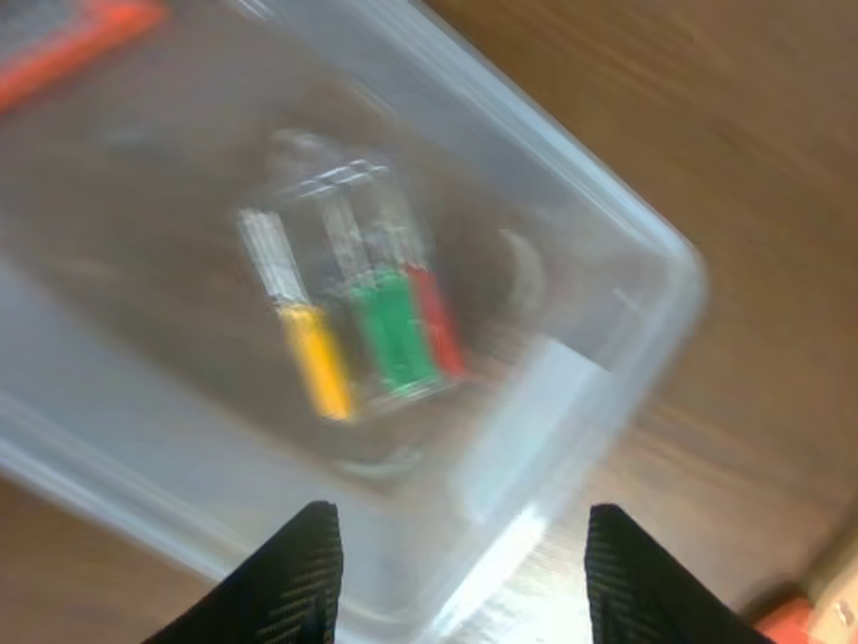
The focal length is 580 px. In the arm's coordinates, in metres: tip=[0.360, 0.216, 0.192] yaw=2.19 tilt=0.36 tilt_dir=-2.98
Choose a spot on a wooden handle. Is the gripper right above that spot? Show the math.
Wooden handle: pixel (848, 601)
Going straight down, the gripper lands at: (396, 347)
Error right in the picture: about 0.260 m
Error up in the picture: about -0.155 m
Picture right, in the arm's axes = (cos(yaw), sin(yaw)) = (cos(2.19), sin(2.19)) = (-0.580, 0.814)
Picture up, in the arm's axes = (-sin(yaw), cos(yaw)) = (-0.814, -0.580)
Move = error right * picture right + error up * picture up = 0.260 * (-0.580, 0.814) + (-0.155) * (-0.814, -0.580) = (-0.025, 0.302) m
Target = tip + move = (0.360, 0.216) + (-0.025, 0.302) = (0.335, 0.518) m
Distance to move = sqrt((-0.025)^2 + 0.302^2) = 0.303 m
Lined up (within 0.02 m)? 0.303 >= 0.02, so no
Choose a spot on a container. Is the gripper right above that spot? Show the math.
Container: pixel (93, 364)
Going straight down, the gripper lands at: (396, 347)
Error right in the picture: about -0.143 m
Error up in the picture: about -0.005 m
Picture right, in the arm's axes = (cos(yaw), sin(yaw)) = (cos(2.19), sin(2.19)) = (-0.580, 0.814)
Picture up, in the arm's axes = (-sin(yaw), cos(yaw)) = (-0.814, -0.580)
Move = error right * picture right + error up * picture up = -0.143 * (-0.580, 0.814) + (-0.005) * (-0.814, -0.580) = (0.087, -0.114) m
Target = tip + move = (0.360, 0.216) + (0.087, -0.114) = (0.447, 0.102) m
Distance to move = sqrt(0.087^2 + (-0.114)^2) = 0.143 m
Lined up (within 0.02 m)? 0.143 >= 0.02, so no
